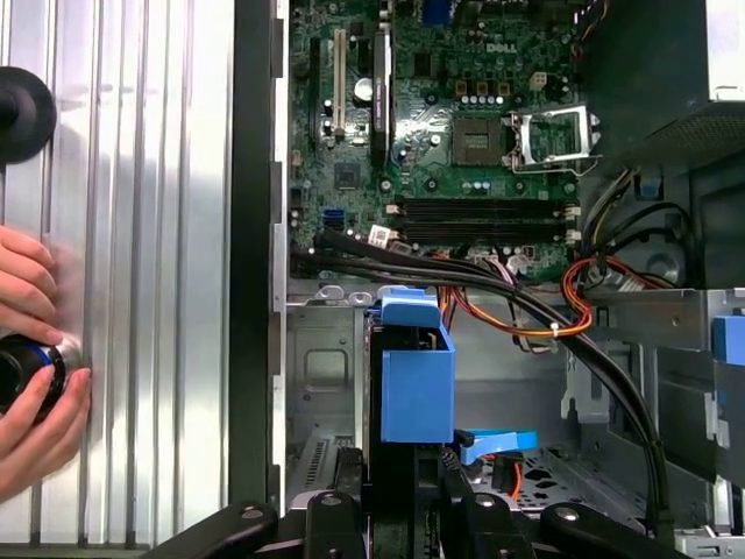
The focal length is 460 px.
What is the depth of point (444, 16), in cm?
39.0
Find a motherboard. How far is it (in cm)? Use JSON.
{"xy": [444, 136], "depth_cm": 39.1}
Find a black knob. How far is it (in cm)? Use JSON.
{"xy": [27, 101], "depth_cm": 38.9}
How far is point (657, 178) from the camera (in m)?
0.403
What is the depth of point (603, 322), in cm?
35.3
